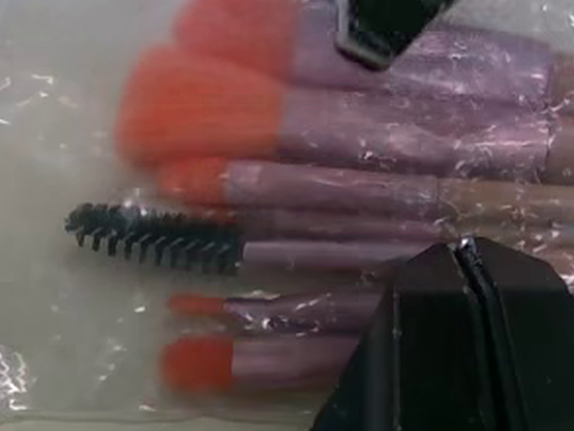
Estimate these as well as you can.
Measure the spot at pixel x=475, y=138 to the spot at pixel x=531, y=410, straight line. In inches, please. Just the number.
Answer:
2.2
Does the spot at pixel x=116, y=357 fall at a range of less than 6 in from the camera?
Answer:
yes
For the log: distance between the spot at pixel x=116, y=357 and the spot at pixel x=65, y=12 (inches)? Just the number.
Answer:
2.5
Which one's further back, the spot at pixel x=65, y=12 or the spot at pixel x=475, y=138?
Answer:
spot at pixel x=65, y=12
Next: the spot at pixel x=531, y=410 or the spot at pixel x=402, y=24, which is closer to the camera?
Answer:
spot at pixel x=531, y=410
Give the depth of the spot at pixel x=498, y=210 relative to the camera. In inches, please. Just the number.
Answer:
4.1
